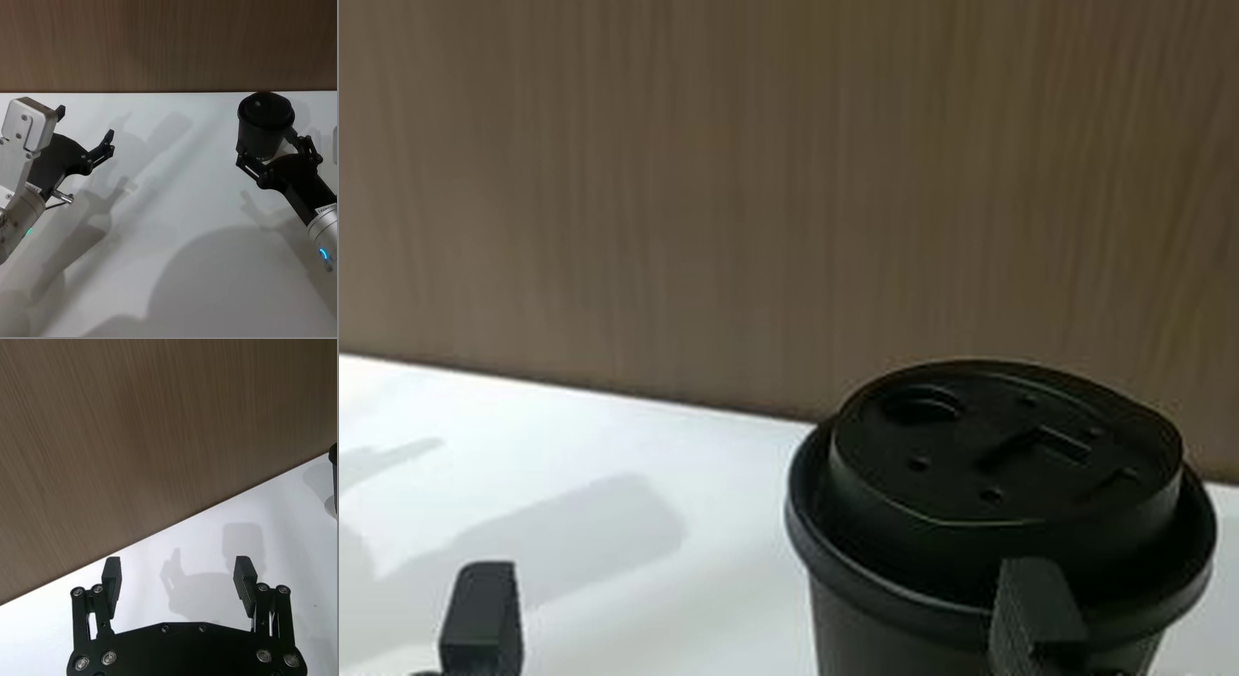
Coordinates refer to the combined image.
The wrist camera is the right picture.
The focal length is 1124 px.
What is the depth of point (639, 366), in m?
0.46
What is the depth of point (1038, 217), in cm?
38.2
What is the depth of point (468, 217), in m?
0.45
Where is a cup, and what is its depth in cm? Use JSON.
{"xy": [926, 646], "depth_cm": 21.7}
